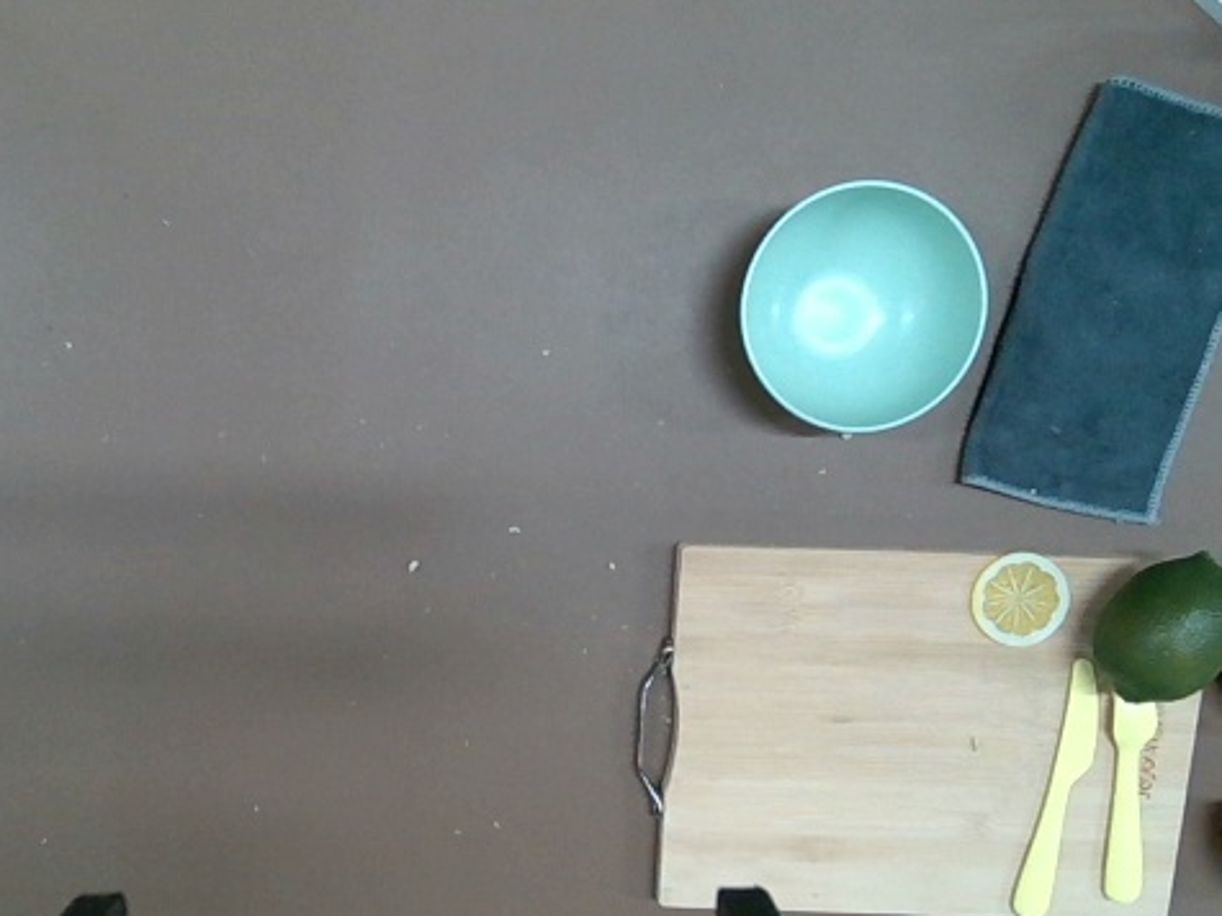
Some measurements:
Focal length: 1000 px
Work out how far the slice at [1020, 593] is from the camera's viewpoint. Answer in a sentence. I'd say 59.8 cm.
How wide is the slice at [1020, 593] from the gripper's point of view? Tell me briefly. About 5.6 cm, judging by the image.
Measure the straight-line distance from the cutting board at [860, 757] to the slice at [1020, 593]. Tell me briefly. About 13.8 cm, straight-line.
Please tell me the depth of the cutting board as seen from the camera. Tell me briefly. 62.0 cm.
